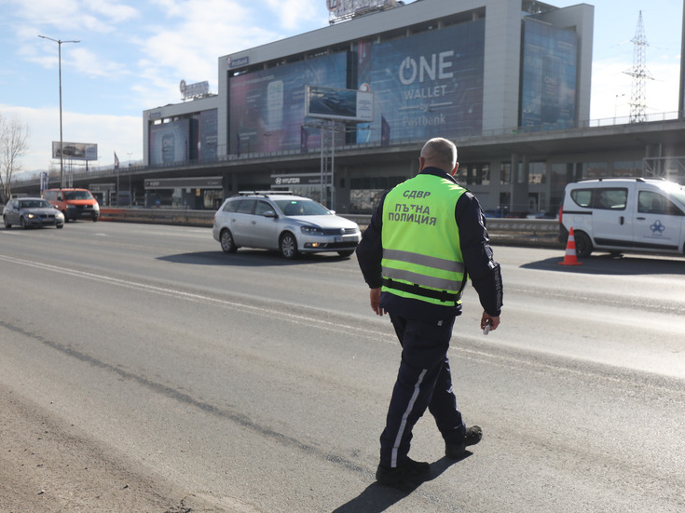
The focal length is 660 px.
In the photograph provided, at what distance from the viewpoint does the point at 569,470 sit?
355 cm

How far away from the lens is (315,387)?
5240 mm

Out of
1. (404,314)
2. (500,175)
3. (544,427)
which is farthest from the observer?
(500,175)

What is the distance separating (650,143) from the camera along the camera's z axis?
45817 mm

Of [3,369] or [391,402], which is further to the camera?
[3,369]

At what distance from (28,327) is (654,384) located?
674 centimetres

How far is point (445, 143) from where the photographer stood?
11.8ft

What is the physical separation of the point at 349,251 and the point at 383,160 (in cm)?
5364

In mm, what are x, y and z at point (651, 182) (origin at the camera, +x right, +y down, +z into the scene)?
(6951, -1677, 14592)

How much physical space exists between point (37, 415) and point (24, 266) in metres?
10.8

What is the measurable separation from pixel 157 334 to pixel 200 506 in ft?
14.1

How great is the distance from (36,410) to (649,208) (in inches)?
524

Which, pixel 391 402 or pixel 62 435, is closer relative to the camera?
pixel 391 402

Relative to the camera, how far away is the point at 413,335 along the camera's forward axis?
11.3ft

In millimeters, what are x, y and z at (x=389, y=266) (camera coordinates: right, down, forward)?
(255, 56, 3624)

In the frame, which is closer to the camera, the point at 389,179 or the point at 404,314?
the point at 404,314

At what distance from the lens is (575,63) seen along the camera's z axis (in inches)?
2811

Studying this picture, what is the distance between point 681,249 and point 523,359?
9807mm

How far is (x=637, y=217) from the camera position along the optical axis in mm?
14594

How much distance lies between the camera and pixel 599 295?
9975mm

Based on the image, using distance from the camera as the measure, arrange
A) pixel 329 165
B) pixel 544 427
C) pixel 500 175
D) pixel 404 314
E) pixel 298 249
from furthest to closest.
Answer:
1. pixel 329 165
2. pixel 500 175
3. pixel 298 249
4. pixel 544 427
5. pixel 404 314

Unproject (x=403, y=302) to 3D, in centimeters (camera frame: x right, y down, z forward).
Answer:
(32, 24, 350)

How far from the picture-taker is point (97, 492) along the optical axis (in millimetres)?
3483
